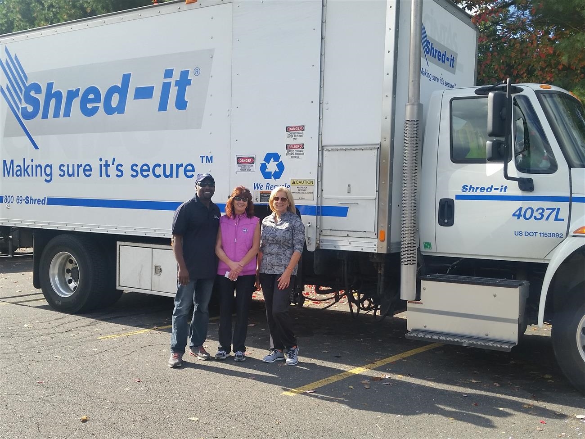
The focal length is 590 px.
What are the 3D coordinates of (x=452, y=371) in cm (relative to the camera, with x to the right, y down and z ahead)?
(162, 153, 599)

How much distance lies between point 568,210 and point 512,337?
4.07 feet

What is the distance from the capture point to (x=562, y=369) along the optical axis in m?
5.28

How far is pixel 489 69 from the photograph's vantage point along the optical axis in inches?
446

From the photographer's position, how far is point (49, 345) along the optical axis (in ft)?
22.2

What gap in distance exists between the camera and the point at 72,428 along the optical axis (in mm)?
4383

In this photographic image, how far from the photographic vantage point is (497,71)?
36.9 feet

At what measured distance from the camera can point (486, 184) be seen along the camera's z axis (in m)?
5.70

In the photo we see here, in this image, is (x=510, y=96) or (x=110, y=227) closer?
(x=510, y=96)

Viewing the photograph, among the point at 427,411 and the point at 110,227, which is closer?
the point at 427,411

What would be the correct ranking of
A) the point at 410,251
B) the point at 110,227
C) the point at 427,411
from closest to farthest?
the point at 427,411
the point at 410,251
the point at 110,227

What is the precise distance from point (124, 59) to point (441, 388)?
219 inches

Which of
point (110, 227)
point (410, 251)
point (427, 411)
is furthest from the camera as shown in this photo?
point (110, 227)

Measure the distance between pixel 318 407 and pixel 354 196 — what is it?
2.17 meters

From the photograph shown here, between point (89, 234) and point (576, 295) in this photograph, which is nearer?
point (576, 295)

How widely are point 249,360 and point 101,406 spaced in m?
1.79

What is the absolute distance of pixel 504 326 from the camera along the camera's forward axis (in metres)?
5.32

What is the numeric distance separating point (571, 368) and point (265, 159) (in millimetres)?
3676

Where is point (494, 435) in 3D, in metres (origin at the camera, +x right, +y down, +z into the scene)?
(1.50, 1.60, 4.41)

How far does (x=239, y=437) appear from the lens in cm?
429

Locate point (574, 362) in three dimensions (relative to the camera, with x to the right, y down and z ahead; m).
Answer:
(2.46, 1.25, 5.19)

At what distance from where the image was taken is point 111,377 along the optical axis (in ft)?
18.4

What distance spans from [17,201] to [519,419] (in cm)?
753
